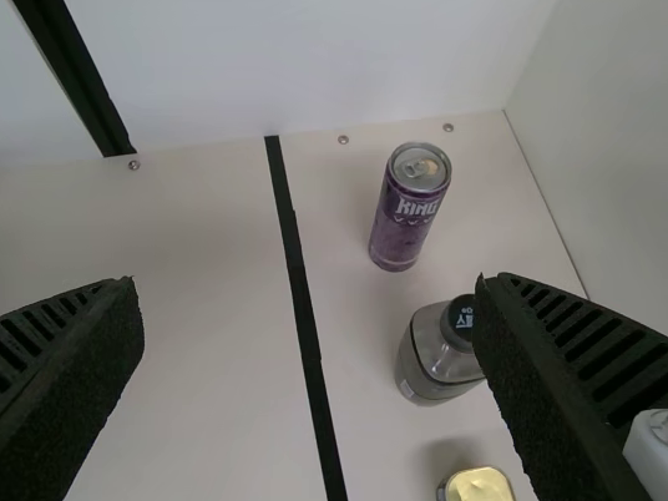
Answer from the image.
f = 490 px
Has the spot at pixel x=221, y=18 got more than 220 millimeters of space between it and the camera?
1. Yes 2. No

1. Yes

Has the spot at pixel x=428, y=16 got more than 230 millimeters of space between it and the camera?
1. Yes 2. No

1. Yes

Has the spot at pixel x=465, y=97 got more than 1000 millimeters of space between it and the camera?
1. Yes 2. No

2. No

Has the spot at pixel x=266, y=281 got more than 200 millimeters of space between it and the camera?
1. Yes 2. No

1. Yes

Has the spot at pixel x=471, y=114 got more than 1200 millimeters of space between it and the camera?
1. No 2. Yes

1. No

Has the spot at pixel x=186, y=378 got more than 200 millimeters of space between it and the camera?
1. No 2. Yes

2. Yes

